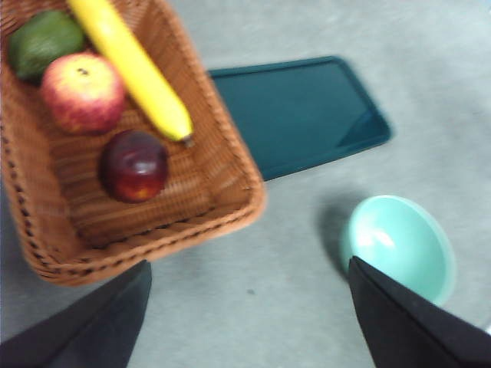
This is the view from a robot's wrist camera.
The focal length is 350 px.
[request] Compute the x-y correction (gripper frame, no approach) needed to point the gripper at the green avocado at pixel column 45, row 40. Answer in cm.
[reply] 19.1cm to the left, 8.3cm up
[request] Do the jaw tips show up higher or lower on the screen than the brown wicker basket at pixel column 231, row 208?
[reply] Lower
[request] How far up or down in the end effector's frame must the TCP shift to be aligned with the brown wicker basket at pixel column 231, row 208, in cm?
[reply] 6.5cm down
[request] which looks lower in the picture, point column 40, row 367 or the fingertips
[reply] Point column 40, row 367
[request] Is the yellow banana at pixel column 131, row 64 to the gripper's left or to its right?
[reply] Left
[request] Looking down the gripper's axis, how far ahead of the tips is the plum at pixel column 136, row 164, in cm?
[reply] Approx. 17.5cm
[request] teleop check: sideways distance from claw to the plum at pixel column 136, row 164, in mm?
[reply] 97mm to the left
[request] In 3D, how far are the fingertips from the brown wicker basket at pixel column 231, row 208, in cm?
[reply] Approx. 20.7cm
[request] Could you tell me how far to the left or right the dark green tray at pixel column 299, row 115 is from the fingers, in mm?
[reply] 64mm to the right
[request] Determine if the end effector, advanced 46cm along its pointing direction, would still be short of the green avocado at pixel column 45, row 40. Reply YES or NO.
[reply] NO
